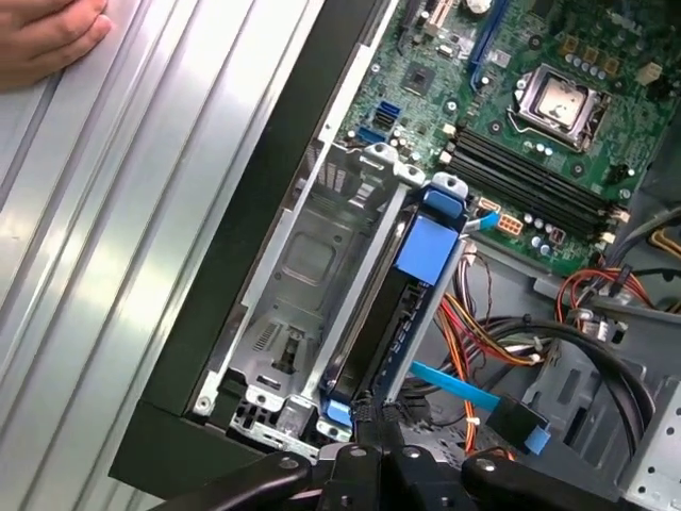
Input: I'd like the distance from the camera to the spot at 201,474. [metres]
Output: Its depth is about 0.174 metres.
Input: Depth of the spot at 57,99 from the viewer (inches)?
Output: About 13.1 inches from the camera.
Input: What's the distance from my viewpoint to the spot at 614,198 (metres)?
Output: 0.333 metres.
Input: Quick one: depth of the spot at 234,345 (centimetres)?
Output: That's 17.8 centimetres.
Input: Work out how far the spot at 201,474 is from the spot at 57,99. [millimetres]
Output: Straight line: 318 millimetres.
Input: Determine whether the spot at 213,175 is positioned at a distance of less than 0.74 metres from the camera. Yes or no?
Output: yes
